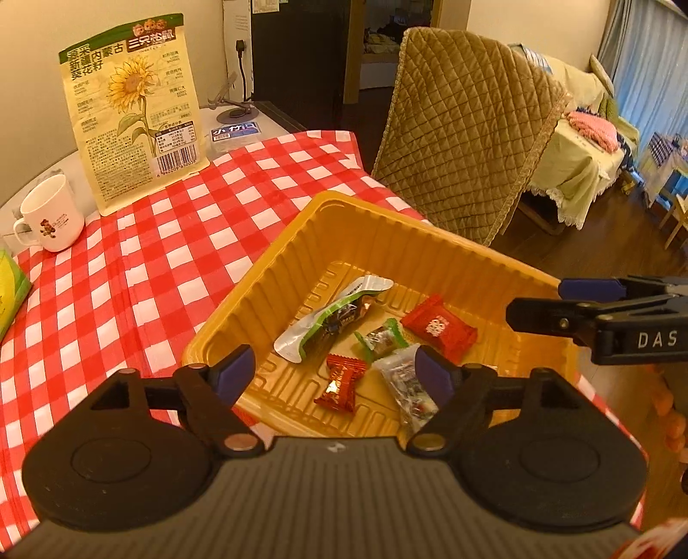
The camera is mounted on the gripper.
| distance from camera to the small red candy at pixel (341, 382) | 9.4 in |
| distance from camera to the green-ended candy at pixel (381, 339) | 10.4 in |
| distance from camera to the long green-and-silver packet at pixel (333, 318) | 10.2 in |
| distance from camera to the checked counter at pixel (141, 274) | 12.2 in |
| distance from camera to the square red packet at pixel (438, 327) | 10.3 in |
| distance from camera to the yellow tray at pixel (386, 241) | 12.0 in |
